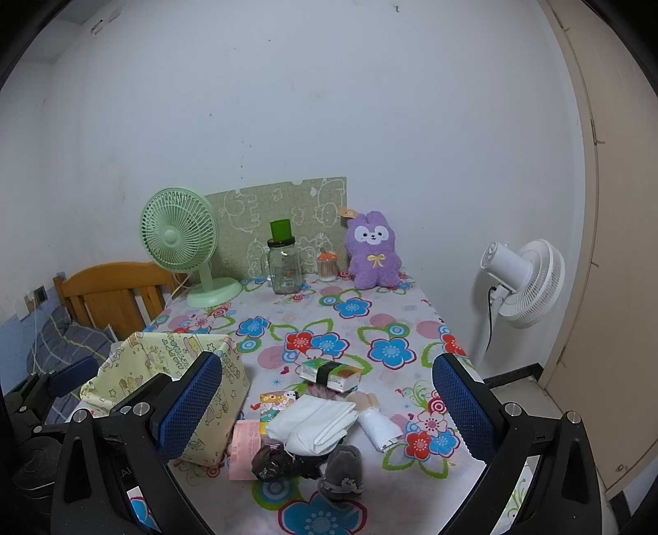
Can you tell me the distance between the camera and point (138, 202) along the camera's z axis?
2.240ft

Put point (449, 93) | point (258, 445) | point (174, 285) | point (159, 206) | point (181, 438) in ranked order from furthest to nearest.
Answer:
1. point (174, 285)
2. point (449, 93)
3. point (159, 206)
4. point (258, 445)
5. point (181, 438)

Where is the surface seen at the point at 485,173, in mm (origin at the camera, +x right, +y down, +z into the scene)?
(521, -355, 658)

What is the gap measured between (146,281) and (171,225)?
0.425 metres

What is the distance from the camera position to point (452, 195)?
69.2 cm

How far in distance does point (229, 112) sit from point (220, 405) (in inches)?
29.62

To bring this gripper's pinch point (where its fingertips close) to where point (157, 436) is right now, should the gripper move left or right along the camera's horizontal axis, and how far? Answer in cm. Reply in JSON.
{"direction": "left", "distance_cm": 5.3}

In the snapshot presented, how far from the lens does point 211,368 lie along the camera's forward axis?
0.317 ft

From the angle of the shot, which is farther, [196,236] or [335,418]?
[196,236]

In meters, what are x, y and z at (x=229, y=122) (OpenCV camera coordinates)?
(-0.289, -0.473, 0.607)

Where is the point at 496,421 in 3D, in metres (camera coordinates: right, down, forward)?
(0.054, 0.045, 0.059)

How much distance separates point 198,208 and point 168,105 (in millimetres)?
474

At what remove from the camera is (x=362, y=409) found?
0.285 metres

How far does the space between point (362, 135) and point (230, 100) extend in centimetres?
41.5

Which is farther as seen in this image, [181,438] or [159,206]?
[159,206]

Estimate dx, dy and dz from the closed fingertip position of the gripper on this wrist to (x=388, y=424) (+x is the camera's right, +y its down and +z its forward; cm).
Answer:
(7.1, 13.0, 12.6)

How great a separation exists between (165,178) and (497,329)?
140.2 cm

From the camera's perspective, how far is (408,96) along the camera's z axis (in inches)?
22.67

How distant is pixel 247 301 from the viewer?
2.089 feet

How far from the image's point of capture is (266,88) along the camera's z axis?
568mm

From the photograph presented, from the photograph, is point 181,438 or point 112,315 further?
point 112,315

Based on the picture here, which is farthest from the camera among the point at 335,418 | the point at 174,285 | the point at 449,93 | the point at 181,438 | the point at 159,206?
the point at 174,285

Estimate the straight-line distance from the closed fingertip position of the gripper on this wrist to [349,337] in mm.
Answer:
339

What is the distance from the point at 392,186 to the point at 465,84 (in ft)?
1.532

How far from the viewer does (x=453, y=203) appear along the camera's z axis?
0.702 m

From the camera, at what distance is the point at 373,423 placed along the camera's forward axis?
261 mm

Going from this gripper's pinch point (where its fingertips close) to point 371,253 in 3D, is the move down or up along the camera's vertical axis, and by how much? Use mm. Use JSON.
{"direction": "up", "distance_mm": 107}
